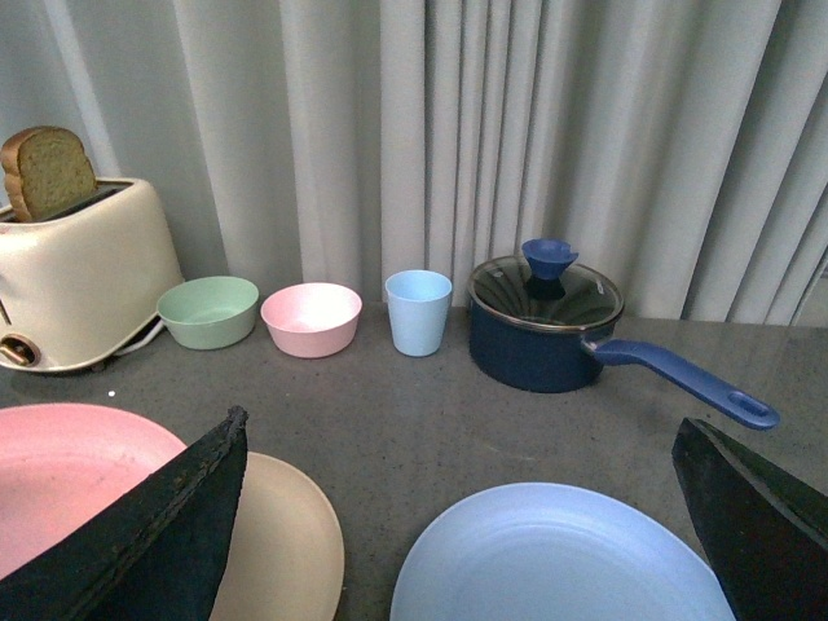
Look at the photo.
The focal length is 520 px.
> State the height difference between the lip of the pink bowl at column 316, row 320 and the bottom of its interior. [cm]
3.7
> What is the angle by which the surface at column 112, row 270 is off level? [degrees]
87
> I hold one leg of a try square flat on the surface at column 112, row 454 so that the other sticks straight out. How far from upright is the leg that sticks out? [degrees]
60
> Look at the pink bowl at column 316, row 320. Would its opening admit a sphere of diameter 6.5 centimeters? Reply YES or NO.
YES
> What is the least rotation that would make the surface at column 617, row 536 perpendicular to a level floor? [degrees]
53
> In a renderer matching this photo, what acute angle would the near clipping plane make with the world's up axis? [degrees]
30
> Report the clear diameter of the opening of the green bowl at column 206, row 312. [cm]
11.5
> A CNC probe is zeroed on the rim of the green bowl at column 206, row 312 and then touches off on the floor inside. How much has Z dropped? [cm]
3.5
